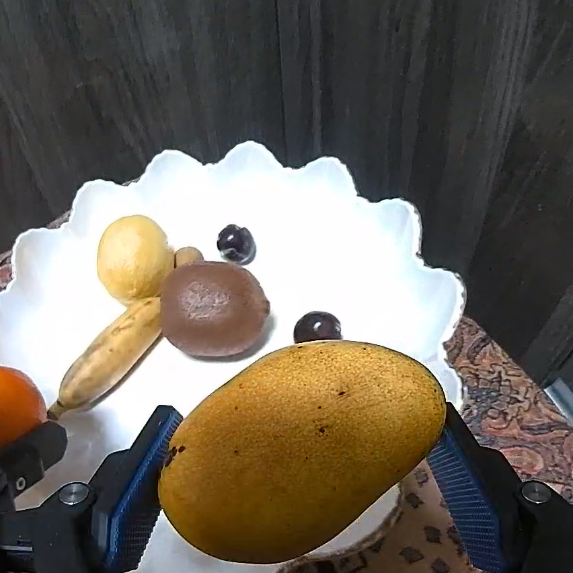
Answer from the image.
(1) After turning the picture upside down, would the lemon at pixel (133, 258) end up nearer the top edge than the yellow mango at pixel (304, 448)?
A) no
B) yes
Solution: A)
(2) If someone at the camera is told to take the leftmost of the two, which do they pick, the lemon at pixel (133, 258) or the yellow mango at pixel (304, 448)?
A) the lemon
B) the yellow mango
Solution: A)
